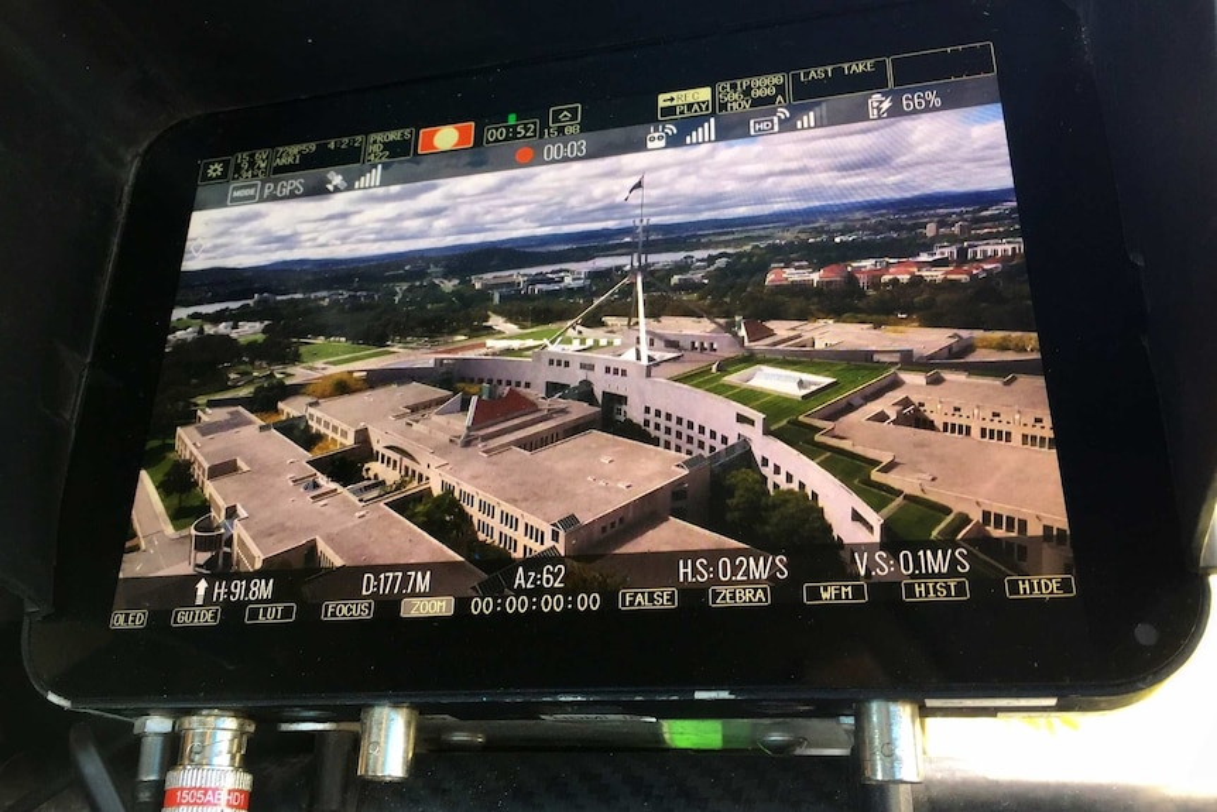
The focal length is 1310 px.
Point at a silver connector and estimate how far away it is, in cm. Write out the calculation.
Position in the image: (890, 742)
Endpoints: (884, 702), (895, 783)
Apparent size = sqrt((895 - 884)^2 + (783 - 702)^2) = 82 px
Real size: about 1.3 cm
Distance = focal length * real size / apparent size = 1310 * 1.3 / 82 = 20.8 cm
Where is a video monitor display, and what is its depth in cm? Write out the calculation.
Position in the image: (606, 362)
Endpoints: (154, 418), (1029, 312)
Apparent size = sqrt((1029 - 154)^2 + (418 - 312)^2) = 881 px
Real size: about 16.0 cm
Distance = focal length * real size / apparent size = 1310 * 16.0 / 881 = 23.8 cm
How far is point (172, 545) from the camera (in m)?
0.237
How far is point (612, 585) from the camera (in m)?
0.219
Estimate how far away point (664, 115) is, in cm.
25.2
